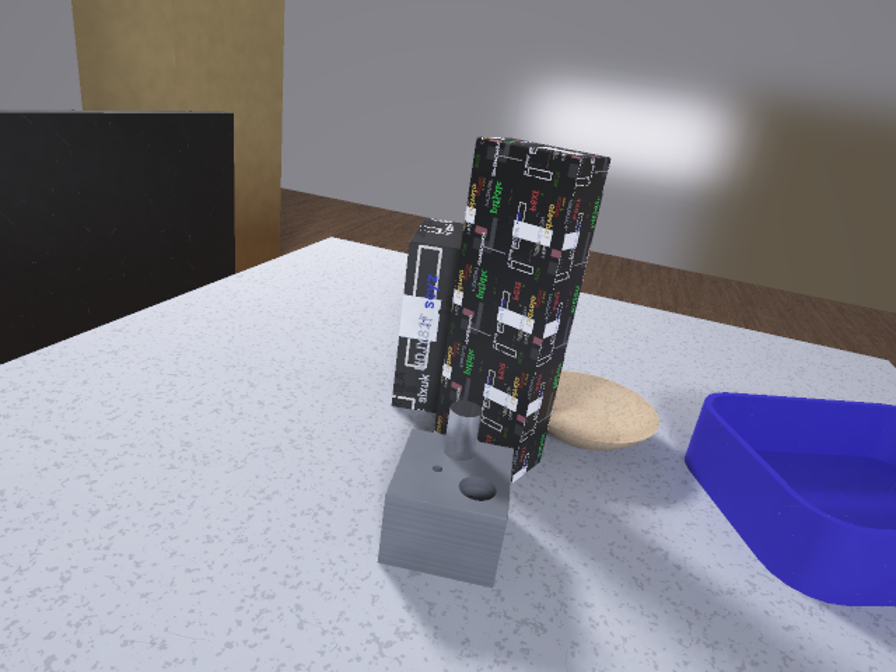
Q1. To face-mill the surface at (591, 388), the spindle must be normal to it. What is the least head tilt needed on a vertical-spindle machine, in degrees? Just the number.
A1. 45

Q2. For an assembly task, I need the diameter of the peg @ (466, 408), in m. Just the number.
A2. 0.017

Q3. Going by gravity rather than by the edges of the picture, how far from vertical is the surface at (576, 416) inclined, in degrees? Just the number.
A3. 90

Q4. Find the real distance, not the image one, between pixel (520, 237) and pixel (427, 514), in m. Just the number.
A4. 0.153

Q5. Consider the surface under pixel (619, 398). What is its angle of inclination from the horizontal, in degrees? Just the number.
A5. 46

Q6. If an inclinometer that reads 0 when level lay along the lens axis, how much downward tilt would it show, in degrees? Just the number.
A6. 23

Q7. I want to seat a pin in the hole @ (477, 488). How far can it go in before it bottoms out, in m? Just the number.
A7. 0.012

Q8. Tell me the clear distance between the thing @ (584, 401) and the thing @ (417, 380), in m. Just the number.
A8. 0.048

